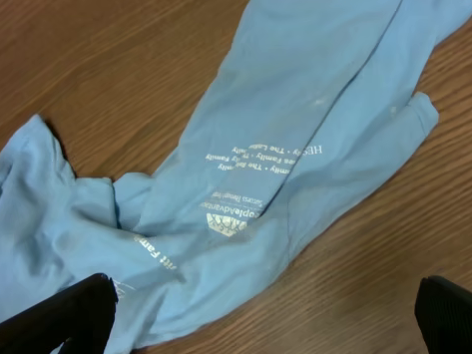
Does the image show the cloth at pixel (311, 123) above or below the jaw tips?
above
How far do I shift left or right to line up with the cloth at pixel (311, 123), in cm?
right 4.1
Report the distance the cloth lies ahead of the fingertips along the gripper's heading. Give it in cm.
21.8
